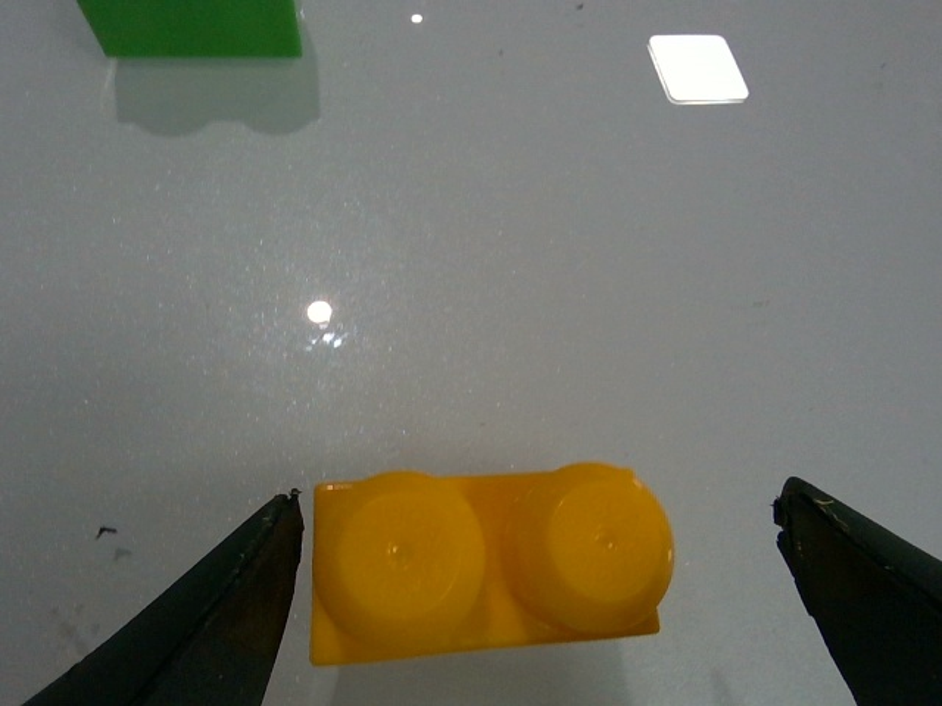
Specify the displacement of the fingertips to the yellow block at (492, 564), resolved along the gripper's left-right, up-down and forward-back axes.
0.5 centimeters to the left, 0.6 centimeters down and 1.2 centimeters back to reach the yellow block at (492, 564).
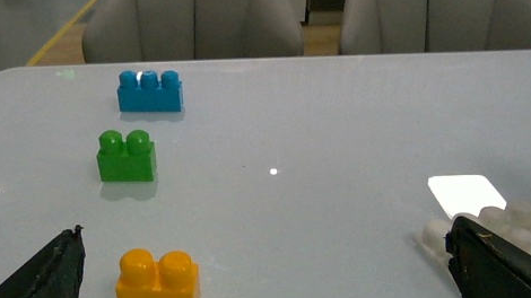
Specify the displacement of the fingertips to the yellow block at (158, 285), resolved along the gripper's left-right, up-down and forward-back axes.
5.2 centimeters to the left, 21.8 centimeters down and 17.0 centimeters forward to reach the yellow block at (158, 285).
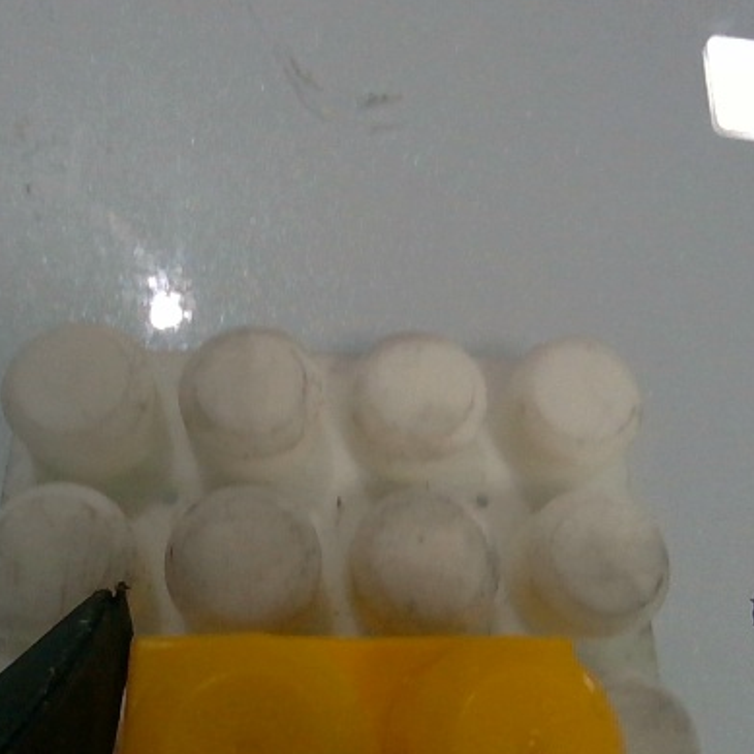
Specify the displacement of the fingertips to the yellow block at (375, 753), resolved along the gripper's left-right, up-down and forward-back axes.
0.7 centimeters to the left, 0.9 centimeters down and 2.0 centimeters back to reach the yellow block at (375, 753).
